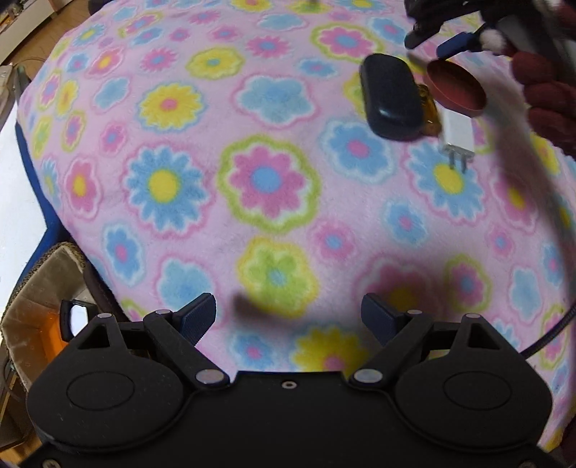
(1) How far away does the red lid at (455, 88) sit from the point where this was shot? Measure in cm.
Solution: 21 cm.
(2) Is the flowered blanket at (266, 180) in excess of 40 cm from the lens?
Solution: No.
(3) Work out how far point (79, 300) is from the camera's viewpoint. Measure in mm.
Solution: 296 mm.
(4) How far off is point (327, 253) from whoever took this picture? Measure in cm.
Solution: 18 cm.
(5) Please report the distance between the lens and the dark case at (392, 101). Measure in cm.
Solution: 18 cm.
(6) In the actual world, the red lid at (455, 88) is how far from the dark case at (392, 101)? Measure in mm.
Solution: 114 mm.
